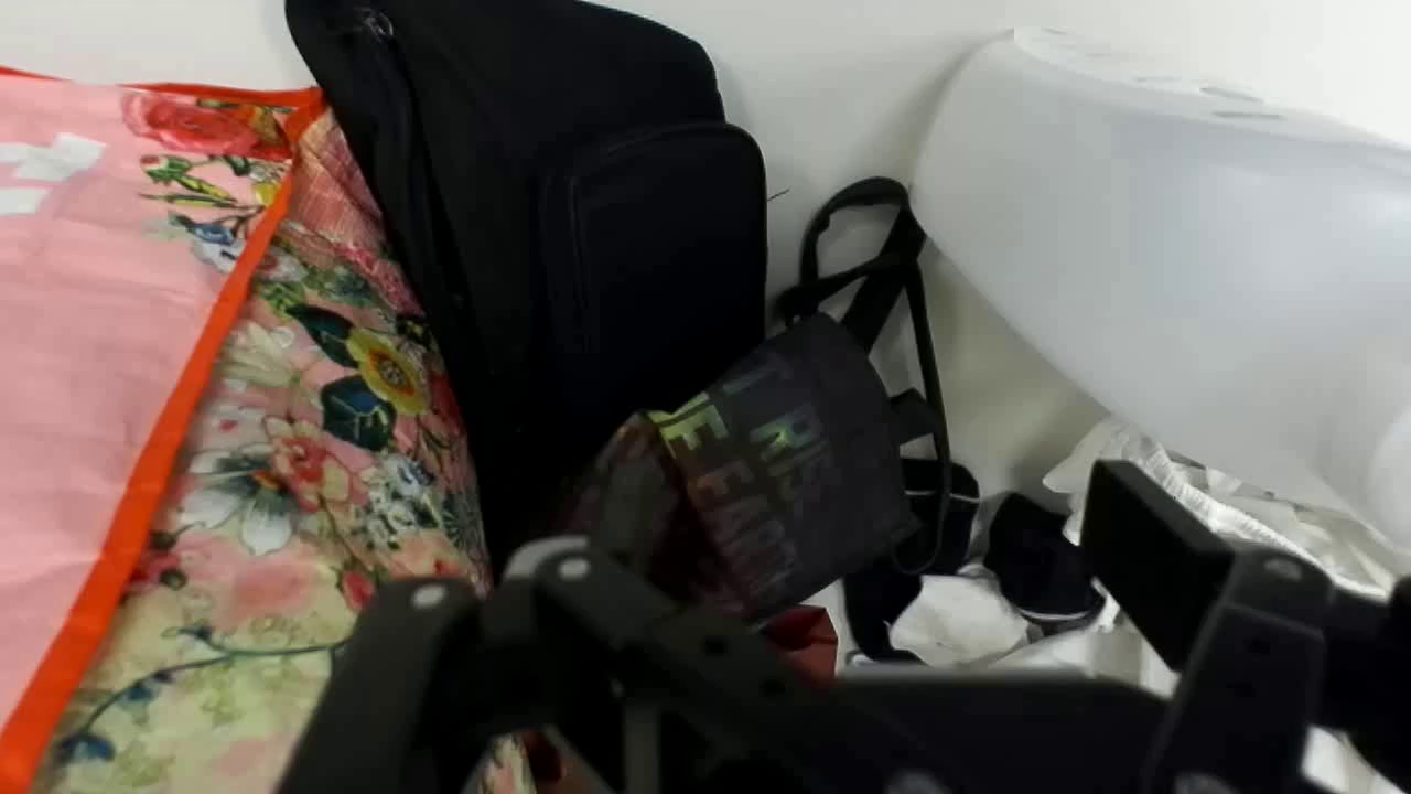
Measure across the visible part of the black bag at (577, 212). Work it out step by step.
Actual span ≈ 16.9 cm
Opposite edges: (408, 277), (755, 145)
Span in the image = √((755 - 408)² + (277 - 145)²) = 371 px
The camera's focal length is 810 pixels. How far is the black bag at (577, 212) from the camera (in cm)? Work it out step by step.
Depth = focal length · actual span / span in the image = 810 · 16.9 / 371 = 36.9 cm
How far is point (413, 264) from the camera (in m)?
0.367
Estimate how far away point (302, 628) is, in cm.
23.5
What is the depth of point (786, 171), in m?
0.412
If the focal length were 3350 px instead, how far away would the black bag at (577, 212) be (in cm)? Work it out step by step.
Depth = focal length · actual span / span in the image = 3350 · 16.9 / 371 = 152.6 cm
